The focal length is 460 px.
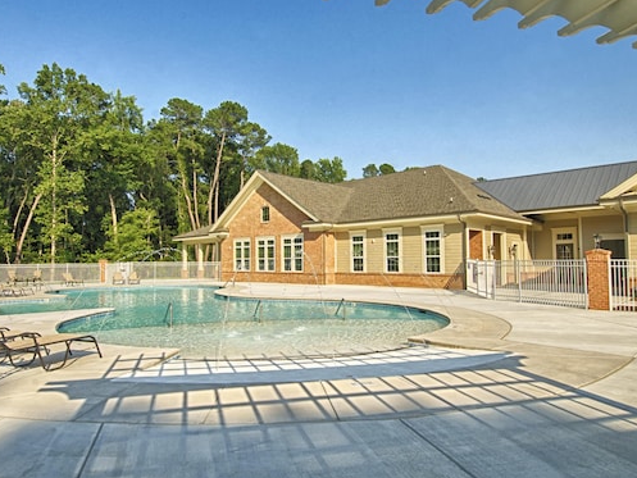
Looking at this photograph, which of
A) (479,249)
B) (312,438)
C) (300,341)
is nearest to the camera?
(312,438)

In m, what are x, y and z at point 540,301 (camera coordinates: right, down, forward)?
(7.10, 2.02, 15.29)

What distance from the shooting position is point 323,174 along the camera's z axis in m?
59.5

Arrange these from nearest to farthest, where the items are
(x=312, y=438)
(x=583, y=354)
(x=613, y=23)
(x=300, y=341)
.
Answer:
1. (x=613, y=23)
2. (x=312, y=438)
3. (x=583, y=354)
4. (x=300, y=341)

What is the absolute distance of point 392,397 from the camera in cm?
504

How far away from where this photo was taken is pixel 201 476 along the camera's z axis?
3.24 m

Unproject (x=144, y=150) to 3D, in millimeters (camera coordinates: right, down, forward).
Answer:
(-15062, -7629, 39010)

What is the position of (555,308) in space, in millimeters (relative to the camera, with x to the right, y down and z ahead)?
(6884, 2020, 13895)

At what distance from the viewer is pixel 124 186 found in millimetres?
38495

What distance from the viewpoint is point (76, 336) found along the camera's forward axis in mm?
7151

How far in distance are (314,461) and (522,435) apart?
1881mm

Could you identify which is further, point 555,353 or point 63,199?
point 63,199

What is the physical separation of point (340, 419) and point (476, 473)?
136cm

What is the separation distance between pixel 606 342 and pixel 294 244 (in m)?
19.2

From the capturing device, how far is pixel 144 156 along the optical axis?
1526 inches

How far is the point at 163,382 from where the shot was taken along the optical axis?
5.56 m

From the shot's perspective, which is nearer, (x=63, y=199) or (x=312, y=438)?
(x=312, y=438)

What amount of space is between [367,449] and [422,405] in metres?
1.27

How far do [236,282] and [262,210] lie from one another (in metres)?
4.96

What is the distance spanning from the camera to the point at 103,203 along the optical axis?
138ft

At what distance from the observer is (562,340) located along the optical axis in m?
8.62

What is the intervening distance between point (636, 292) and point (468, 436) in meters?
13.4

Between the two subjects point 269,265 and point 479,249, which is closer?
point 479,249
